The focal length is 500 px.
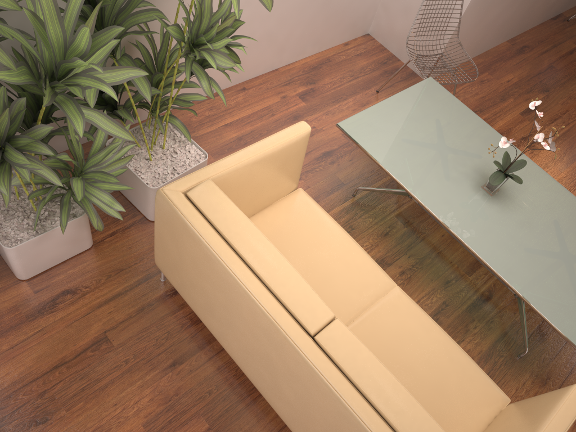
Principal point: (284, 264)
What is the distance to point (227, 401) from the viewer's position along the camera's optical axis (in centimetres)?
247

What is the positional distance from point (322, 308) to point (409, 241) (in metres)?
1.58

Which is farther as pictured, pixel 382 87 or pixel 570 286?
pixel 382 87

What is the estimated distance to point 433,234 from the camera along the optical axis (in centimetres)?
336

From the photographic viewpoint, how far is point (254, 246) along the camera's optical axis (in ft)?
6.49

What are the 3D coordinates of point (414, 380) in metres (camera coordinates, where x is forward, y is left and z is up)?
(2.28, -0.60, -0.53)

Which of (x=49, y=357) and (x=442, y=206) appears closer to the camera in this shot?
(x=49, y=357)

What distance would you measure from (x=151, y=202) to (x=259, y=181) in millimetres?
712

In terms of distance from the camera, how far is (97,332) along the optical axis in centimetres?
250

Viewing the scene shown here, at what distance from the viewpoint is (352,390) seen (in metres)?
1.78

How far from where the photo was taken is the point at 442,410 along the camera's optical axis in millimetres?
2237

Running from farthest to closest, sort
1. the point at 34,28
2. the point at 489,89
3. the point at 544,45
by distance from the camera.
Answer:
the point at 544,45, the point at 489,89, the point at 34,28

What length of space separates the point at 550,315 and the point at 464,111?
146 centimetres

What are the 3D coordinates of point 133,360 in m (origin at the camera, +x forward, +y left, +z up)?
(2.47, 0.75, -0.48)

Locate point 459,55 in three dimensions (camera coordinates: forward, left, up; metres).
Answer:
(4.36, -1.54, 1.83)

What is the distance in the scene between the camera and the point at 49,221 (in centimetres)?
244

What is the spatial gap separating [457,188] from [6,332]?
248 cm

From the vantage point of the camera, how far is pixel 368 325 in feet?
7.85

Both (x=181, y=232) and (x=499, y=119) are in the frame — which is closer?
(x=181, y=232)

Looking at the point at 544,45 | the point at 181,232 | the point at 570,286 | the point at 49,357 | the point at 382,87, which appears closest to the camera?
the point at 181,232

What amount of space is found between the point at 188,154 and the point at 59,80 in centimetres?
119

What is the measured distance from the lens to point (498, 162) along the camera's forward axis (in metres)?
2.72

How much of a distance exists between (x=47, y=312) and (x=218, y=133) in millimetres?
1637
